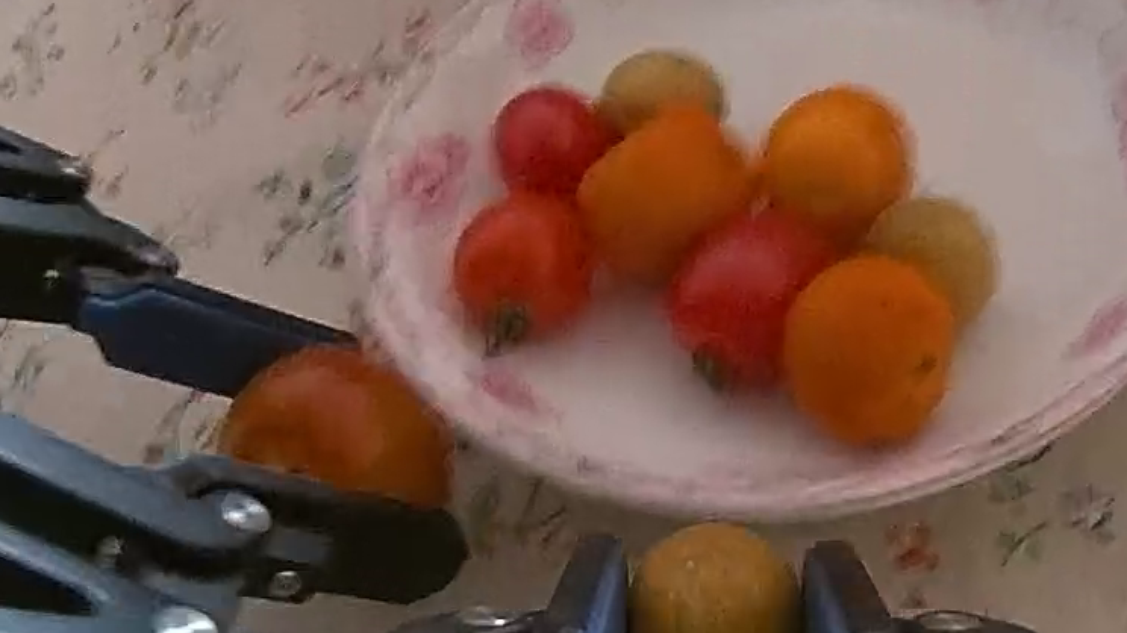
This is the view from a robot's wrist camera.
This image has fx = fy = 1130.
Q: Turning the picture 90 degrees anticlockwise into portrait, which half would hold the large red tomato seen at (735, 294), the top or bottom? Answer in JSON.
A: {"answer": "top"}
Q: Of two statements, 'the plate seen at (1055, 102) is left of the centre' and 'the plate seen at (1055, 102) is right of the centre', which is true, the first or the second? Answer in JSON.
A: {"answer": "the second"}
Q: Which would need the larger protective sleeve, the large red tomato seen at (735, 294) or the plate seen at (1055, 102)? Answer in JSON.
A: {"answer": "the plate"}
